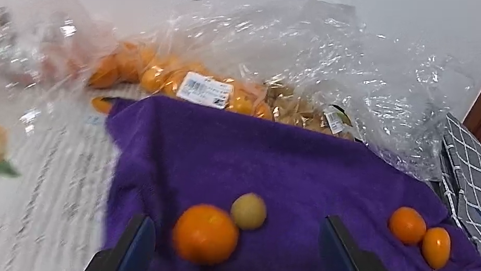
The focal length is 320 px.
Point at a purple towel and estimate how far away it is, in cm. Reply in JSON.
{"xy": [185, 155], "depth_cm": 28.9}
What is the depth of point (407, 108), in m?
0.401
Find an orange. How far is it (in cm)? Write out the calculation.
Position in the image: (205, 233)
Opposite edges: (175, 223), (235, 246)
Span in pixels = sqrt((235 - 175)^2 + (246 - 223)^2) = 64 px
Actual span ≈ 4.0 cm
Distance = focal length * actual span / span in pixels = 320 * 4.0 / 64 = 20.0 cm
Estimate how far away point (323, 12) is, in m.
0.439
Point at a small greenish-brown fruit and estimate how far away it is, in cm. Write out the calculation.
Position in the image: (248, 212)
Opposite edges: (243, 194), (254, 229)
Span in pixels = sqrt((254 - 243)^2 + (229 - 194)^2) = 37 px
Actual span ≈ 2.7 cm
Distance = focal length * actual span / span in pixels = 320 * 2.7 / 37 = 23.4 cm
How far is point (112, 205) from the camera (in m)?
0.180
